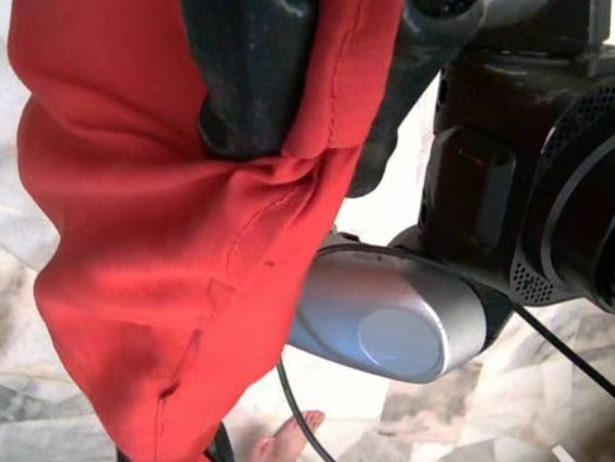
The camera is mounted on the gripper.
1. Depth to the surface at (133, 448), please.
18.4 cm
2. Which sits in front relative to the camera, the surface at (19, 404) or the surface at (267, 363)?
the surface at (267, 363)
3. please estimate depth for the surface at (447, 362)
30.3 cm
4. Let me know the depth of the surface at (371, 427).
146.7 cm
